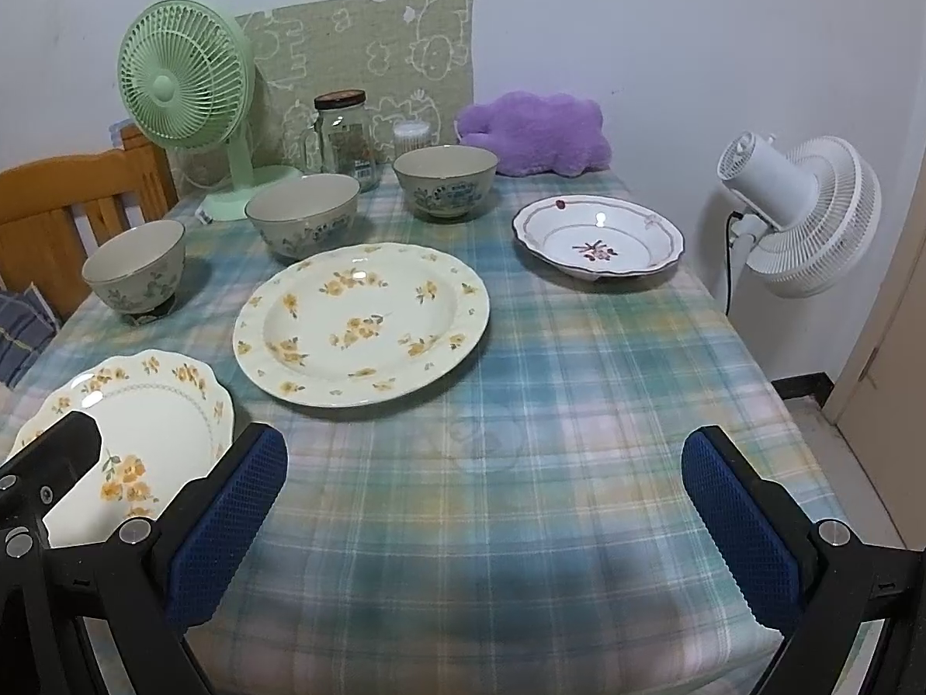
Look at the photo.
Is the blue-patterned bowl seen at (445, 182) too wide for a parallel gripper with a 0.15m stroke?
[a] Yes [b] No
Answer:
b
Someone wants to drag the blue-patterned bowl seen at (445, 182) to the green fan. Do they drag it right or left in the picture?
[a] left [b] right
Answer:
a
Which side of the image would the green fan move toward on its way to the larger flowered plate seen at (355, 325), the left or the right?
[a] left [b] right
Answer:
b
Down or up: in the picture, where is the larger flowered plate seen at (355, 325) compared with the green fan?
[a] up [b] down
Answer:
b
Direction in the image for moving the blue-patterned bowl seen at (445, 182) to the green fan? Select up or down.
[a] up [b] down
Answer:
a
